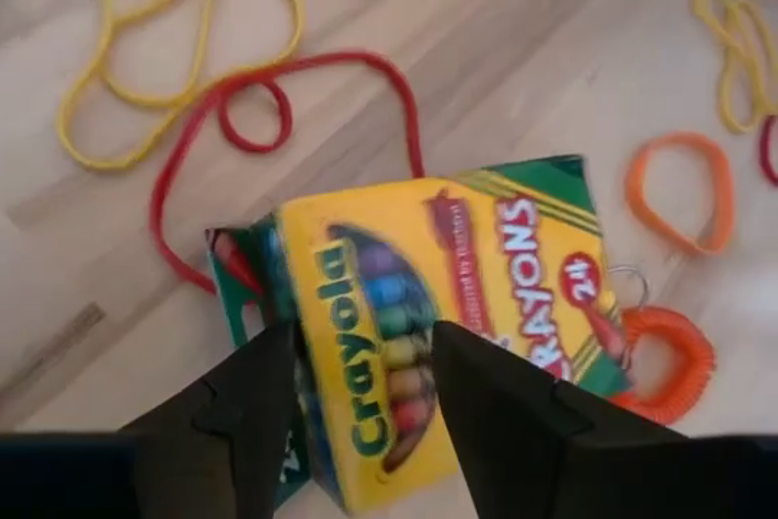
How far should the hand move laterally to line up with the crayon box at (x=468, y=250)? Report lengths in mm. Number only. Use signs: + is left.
-27
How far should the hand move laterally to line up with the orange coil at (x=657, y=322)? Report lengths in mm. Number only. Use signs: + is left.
-117
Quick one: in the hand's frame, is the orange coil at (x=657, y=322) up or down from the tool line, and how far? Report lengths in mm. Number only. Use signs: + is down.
25
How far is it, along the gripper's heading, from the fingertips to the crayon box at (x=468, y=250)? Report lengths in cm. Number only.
1.7
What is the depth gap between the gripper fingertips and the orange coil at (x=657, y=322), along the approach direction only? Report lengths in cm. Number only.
6.1
